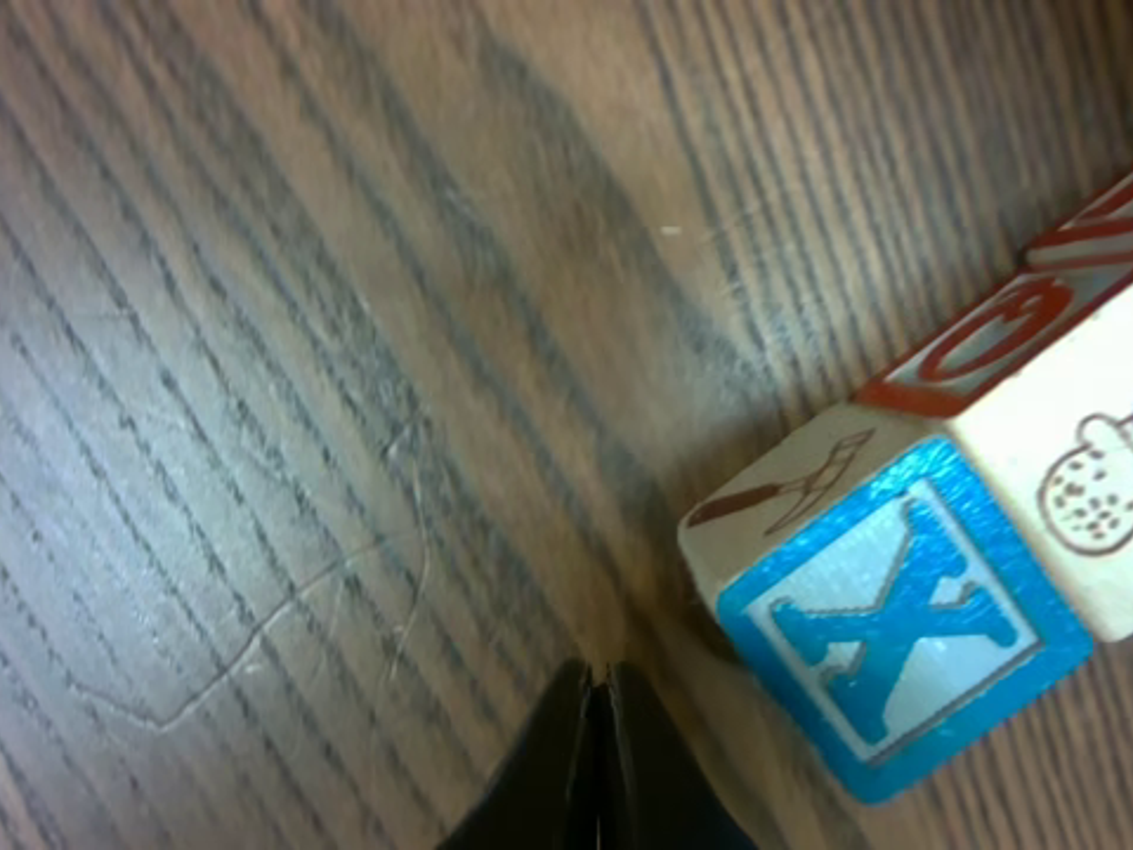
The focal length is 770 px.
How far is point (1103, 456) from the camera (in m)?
0.08
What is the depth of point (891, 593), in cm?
7.8
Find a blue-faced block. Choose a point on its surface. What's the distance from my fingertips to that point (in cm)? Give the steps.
Where the fingertips would meet: at (593, 703), depth ≈ 9.5 cm
Blue-faced block: at (898, 622), depth ≈ 7.8 cm
Forward = object depth − fingertip depth = 7.8 − 9.5 = -1.7 cm
Right of the fingertips ≈ 3.1 cm
Down from the fingertips ≈ -1.4 cm
Straight-line distance = √(forward² + right² + down²) = √((-1.7)² + 3.1² + (-1.4)²) = 3.8 cm
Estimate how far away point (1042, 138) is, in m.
0.10
